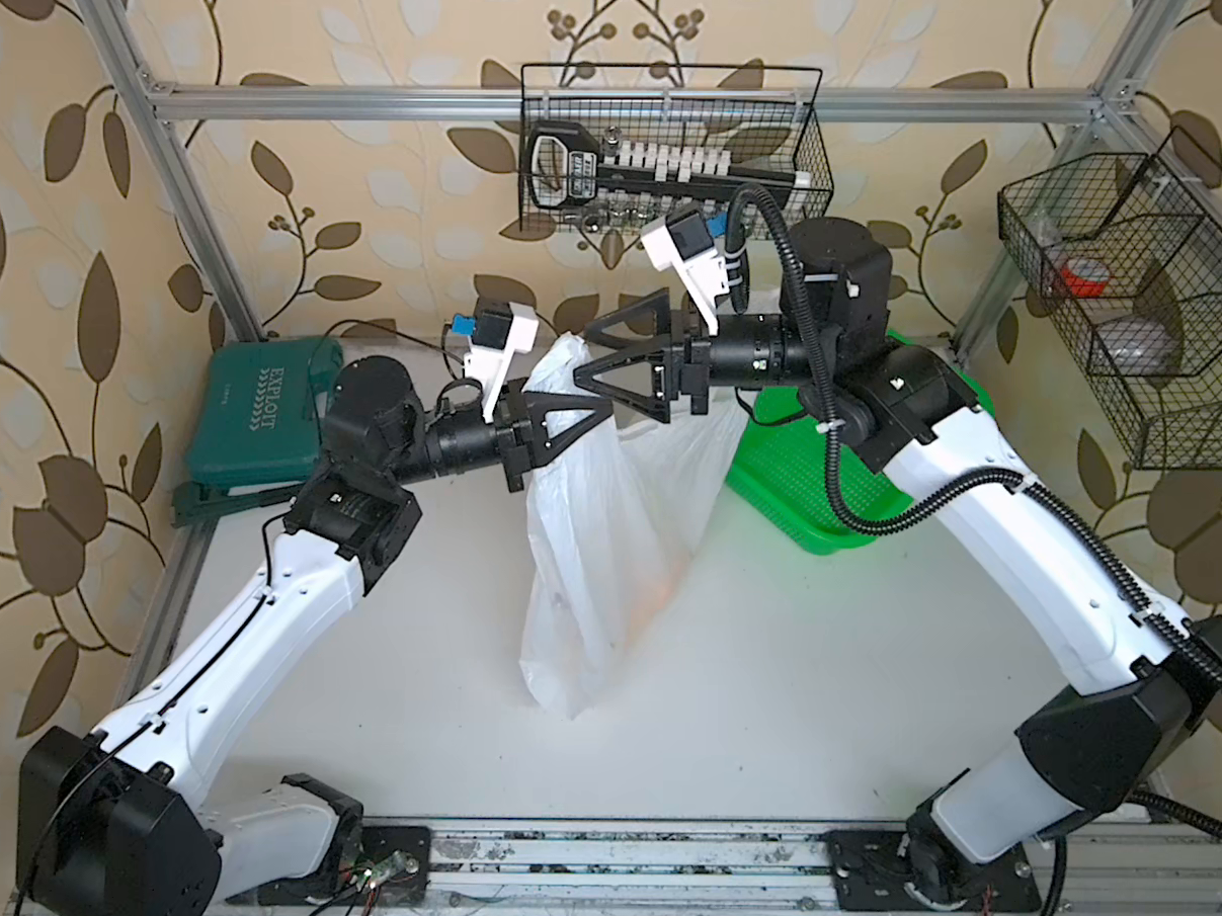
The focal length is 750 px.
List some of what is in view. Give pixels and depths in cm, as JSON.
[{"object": "red tape roll", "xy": [1087, 277], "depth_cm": 82.8}]
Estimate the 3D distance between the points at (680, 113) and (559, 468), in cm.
53.5
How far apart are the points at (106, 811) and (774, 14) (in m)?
0.975
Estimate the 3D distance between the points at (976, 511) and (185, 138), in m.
1.035
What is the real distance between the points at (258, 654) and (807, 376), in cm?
42.6
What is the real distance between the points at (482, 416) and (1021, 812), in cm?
50.5
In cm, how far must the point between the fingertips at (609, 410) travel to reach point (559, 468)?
6.7
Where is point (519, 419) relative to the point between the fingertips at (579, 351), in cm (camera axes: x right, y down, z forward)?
-4.7, 5.5, -2.8
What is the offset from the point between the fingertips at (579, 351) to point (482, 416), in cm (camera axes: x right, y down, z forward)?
-7.7, 5.3, -1.7
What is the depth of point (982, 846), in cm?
61.5
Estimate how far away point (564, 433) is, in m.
0.637
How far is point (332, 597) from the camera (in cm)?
52.3
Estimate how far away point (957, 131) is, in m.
0.975
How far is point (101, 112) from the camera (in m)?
0.897
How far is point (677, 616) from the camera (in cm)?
93.2
